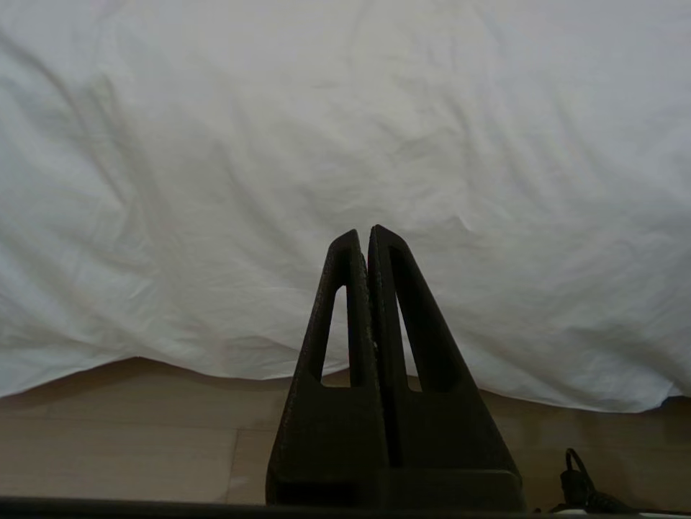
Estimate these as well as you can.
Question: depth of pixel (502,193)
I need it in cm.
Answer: Roughly 40.0 cm.

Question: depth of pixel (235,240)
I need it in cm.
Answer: Roughly 42.5 cm.

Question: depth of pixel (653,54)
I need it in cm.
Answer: Roughly 40.9 cm.

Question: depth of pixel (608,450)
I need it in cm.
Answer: Roughly 75.7 cm.

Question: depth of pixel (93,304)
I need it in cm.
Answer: Roughly 47.5 cm.

